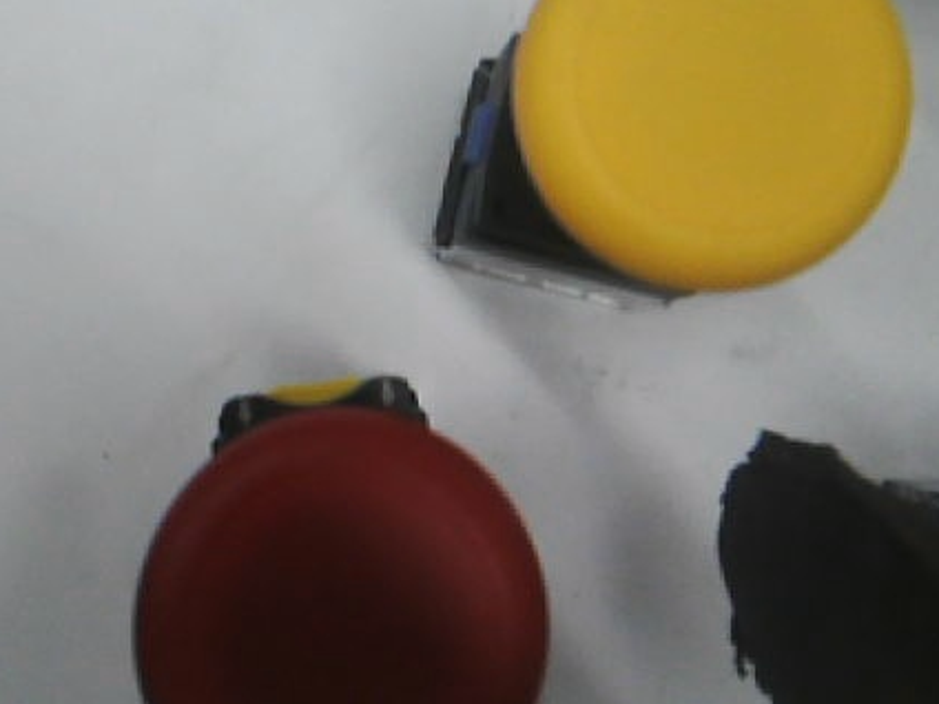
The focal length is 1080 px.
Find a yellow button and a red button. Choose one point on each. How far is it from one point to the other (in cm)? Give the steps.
Yellow button: pixel (714, 94), depth ≈ 10.3 cm
Red button: pixel (344, 618), depth ≈ 9.7 cm
Gap in the image plane ≈ 5.9 cm
Depth gap = 10.3 - 9.7 = 0.6 cm
Distance = √(gap in the image plane² + depth gap²) = √(5.9² + 0.6²) = 5.9 cm
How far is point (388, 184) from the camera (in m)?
0.177
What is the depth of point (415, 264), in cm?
17.6
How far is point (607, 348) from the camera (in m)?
0.176
